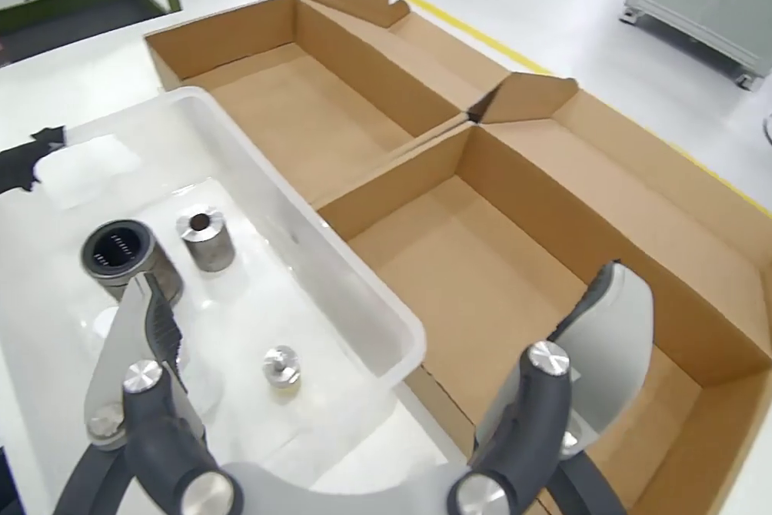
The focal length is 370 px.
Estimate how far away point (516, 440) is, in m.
0.069
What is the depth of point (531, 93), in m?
0.415
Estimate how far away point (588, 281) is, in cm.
35.1
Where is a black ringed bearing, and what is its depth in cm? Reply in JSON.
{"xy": [112, 250], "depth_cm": 27.7}
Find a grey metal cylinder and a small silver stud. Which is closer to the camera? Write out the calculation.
Grey metal cylinder: at (206, 239), depth ≈ 29.6 cm
Small silver stud: at (281, 366), depth ≈ 24.9 cm
Depths: 24.9 < 29.6
Closer to the camera: small silver stud
